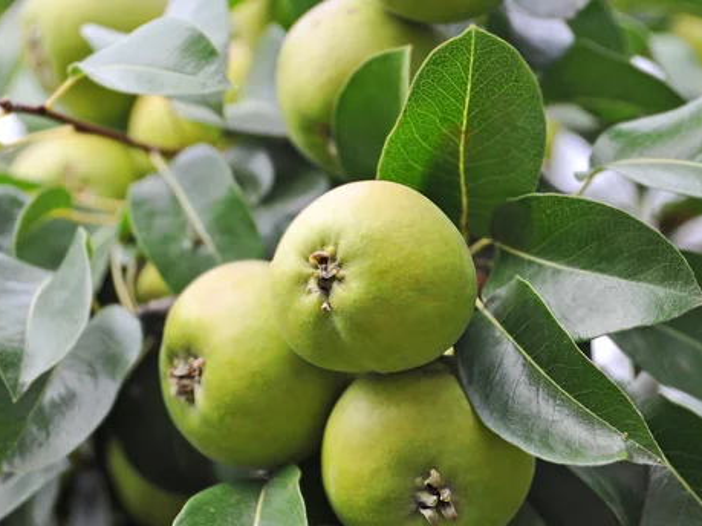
camera to the surface at (199, 381) distance pls
In centimetres, please. Reply in plain English. Approximately 51.3 centimeters.
Which is at less depth: the pear cluster @ (349, 370) or the brown branch @ (80, 126)? Reply in plain English. The nearer one is the pear cluster.
Work out how far the green leaf @ (591, 263) is from the camera's viewpoint. In centimetres, please. Reply in plain English. 49.1 centimeters or so.
Camera-to-green pear @ (419, 467) range in centimetres? Reply in plain English. Somewhere near 48.0 centimeters.
the depth at the small unripe pear @ (78, 164) in centimetres? Reply in plain English. About 70.1 centimeters from the camera.
